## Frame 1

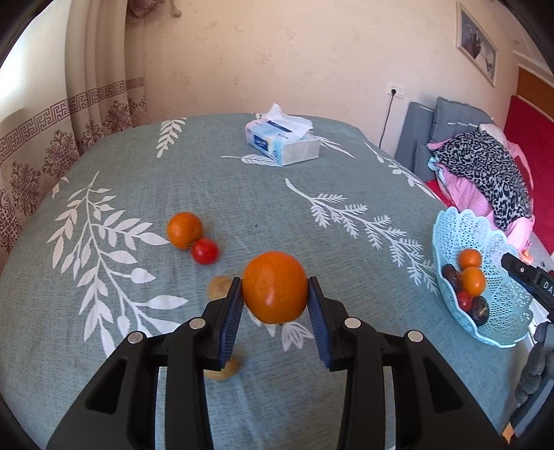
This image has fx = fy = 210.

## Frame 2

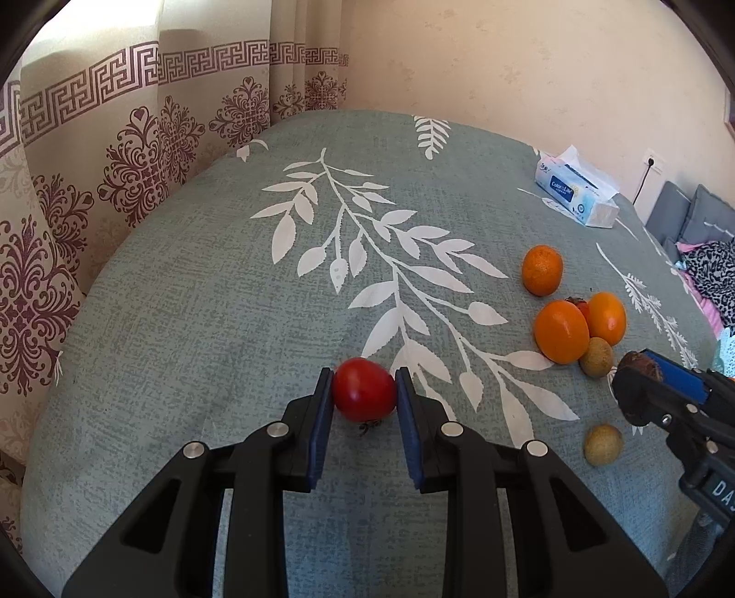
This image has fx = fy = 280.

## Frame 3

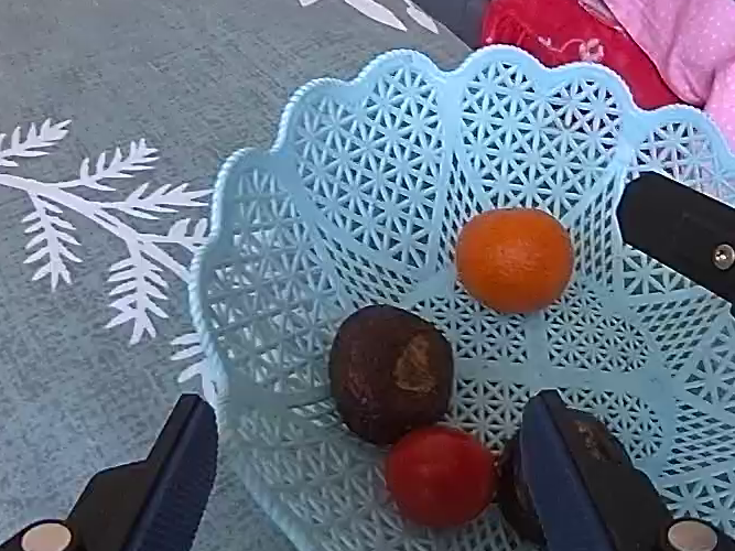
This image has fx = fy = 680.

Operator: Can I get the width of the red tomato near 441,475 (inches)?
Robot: About 1.1 in.
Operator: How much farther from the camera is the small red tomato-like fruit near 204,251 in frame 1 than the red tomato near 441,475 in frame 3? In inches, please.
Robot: 1.3 in.
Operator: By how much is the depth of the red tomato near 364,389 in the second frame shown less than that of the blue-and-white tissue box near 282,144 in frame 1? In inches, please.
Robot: 8.6 in.
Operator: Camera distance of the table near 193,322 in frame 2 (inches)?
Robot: About 5.5 in.
